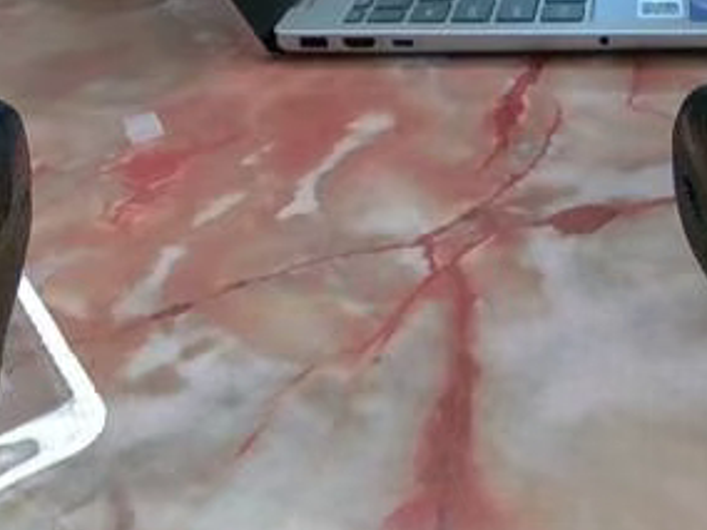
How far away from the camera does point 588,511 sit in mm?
226

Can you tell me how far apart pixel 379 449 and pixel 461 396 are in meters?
0.026

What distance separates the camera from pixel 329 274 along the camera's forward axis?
0.306 meters

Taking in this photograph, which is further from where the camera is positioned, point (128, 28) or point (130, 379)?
point (128, 28)

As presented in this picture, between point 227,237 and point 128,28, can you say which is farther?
point 128,28

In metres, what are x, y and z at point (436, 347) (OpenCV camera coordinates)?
(0.021, 0.021, 0.274)

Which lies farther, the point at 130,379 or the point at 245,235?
the point at 245,235

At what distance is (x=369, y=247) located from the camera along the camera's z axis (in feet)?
1.036

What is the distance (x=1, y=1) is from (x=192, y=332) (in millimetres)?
382

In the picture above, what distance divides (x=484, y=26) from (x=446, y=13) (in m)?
0.023

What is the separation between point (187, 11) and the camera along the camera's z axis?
0.515 m

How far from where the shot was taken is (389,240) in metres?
0.317

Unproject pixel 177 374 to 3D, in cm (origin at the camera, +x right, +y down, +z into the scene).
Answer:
(-4.8, 2.9, 27.4)

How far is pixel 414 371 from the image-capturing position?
0.875ft

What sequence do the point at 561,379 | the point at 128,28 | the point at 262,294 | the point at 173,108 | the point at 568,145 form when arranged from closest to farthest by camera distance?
1. the point at 561,379
2. the point at 262,294
3. the point at 568,145
4. the point at 173,108
5. the point at 128,28

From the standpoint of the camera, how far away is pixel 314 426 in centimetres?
25.4

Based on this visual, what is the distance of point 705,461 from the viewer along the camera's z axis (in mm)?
235

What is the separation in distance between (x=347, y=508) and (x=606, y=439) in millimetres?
62

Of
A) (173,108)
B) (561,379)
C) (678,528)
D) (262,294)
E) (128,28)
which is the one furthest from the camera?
(128,28)

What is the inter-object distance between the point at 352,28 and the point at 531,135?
109 millimetres

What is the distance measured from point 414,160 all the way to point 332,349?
103 millimetres

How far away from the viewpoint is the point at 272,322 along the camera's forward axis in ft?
0.951

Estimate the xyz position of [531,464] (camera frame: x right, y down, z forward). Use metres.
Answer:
(0.039, 0.045, 0.239)
